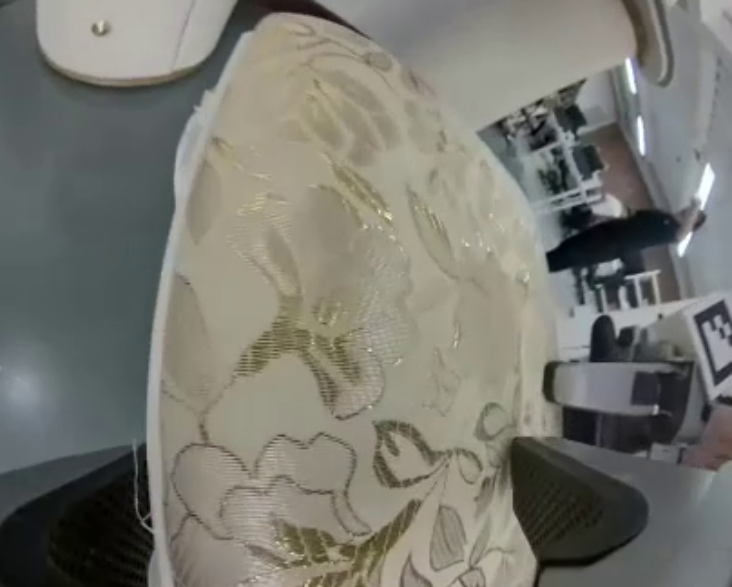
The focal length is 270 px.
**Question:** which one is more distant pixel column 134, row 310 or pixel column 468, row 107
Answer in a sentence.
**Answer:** Pixel column 468, row 107 is the farther one.

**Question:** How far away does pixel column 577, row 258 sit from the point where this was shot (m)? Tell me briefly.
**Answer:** 1.842 meters from the camera.

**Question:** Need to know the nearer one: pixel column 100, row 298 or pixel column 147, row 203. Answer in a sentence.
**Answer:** Pixel column 100, row 298 is nearer the lens.

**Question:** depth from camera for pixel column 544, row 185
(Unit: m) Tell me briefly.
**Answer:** Depth: 4.951 meters.

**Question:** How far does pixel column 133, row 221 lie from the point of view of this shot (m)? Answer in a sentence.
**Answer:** Its depth is about 0.332 meters.

